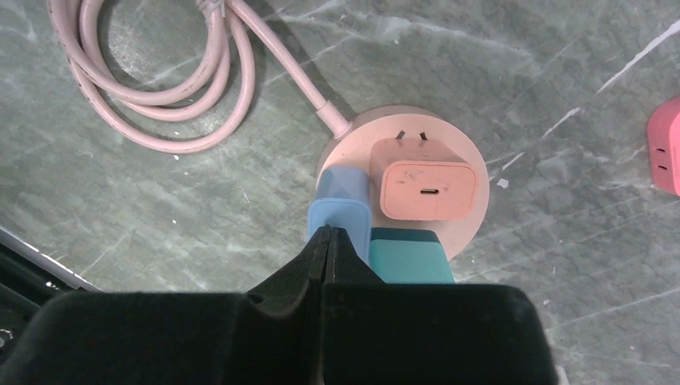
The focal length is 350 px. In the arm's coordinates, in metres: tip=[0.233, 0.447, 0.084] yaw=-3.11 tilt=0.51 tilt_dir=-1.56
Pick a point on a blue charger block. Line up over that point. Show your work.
Blue charger block: pixel (341, 204)
Going straight down, the gripper lands at: (336, 176)
Gap right in the image ~ 0.004 m
Gap up in the image ~ 0.013 m, ignoring height (the point only appears below the landing spot because of the viewpoint)
Image right, in the arm's axes = (cos(yaw), sin(yaw)) = (cos(-3.11), sin(-3.11)) = (-1.000, -0.032)
Image up, in the arm's axes = (-sin(yaw), cos(yaw)) = (0.032, -1.000)
Move = gap right * image right + gap up * image up = 0.004 * (-1.000, -0.032) + 0.013 * (0.032, -1.000) = (-0.004, -0.013) m
Target = tip + move = (0.233, 0.447) + (-0.004, -0.013) = (0.229, 0.434) m
Length of the move = sqrt((-0.004)**2 + (-0.013)**2) = 0.014 m
Lined up before the move (within 0.02 m)? 0.014 < 0.02, so yes
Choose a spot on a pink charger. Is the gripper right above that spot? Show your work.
Pink charger: pixel (664, 120)
Going straight down, the gripper lands at: (336, 176)
Gap right in the image ~ 0.199 m
Gap up in the image ~ 0.035 m
Image right, in the arm's axes = (cos(yaw), sin(yaw)) = (cos(-3.11), sin(-3.11)) = (-1.000, -0.032)
Image up, in the arm's axes = (-sin(yaw), cos(yaw)) = (0.032, -1.000)
Move = gap right * image right + gap up * image up = 0.199 * (-1.000, -0.032) + 0.035 * (0.032, -1.000) = (-0.198, -0.041) m
Target = tip + move = (0.233, 0.447) + (-0.198, -0.041) = (0.035, 0.406) m
Length of the move = sqrt((-0.198)**2 + (-0.041)**2) = 0.202 m
Lined up (within 0.02 m)? 0.202 >= 0.02, so no
